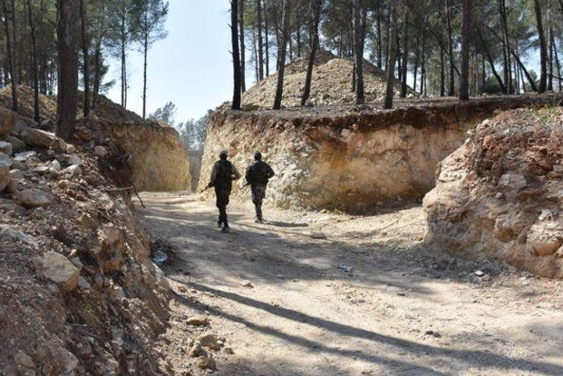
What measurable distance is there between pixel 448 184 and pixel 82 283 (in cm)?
661

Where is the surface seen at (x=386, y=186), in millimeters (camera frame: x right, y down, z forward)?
(2658, -42, 13201)

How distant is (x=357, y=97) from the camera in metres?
16.9

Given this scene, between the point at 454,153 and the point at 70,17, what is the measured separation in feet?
22.7

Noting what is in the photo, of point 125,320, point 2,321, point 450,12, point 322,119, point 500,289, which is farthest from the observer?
point 450,12

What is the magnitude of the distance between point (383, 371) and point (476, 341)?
46.9 inches

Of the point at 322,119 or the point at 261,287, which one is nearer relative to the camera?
the point at 261,287

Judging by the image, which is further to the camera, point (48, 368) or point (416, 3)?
point (416, 3)

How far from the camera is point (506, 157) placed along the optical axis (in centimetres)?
788

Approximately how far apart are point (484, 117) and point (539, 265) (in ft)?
25.3

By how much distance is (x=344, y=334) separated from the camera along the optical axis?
5121 mm

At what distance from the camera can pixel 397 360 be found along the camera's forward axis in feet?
15.0

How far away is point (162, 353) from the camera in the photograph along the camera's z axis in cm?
412

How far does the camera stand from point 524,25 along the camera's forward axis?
3328 cm

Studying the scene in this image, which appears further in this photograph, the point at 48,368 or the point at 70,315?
the point at 70,315

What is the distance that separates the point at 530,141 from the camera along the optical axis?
775cm

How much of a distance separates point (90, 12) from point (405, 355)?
28514 mm

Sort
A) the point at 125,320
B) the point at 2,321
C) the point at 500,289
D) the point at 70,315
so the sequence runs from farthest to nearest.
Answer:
the point at 500,289 > the point at 125,320 > the point at 70,315 > the point at 2,321

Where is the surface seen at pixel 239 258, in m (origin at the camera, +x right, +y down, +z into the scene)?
(-0.68, 1.12, 8.17)

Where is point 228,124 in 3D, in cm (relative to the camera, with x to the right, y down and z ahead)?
(-183, -215, 1721)

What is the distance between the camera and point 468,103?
45.9 feet

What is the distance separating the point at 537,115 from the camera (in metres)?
8.72

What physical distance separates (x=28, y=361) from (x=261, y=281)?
463 cm
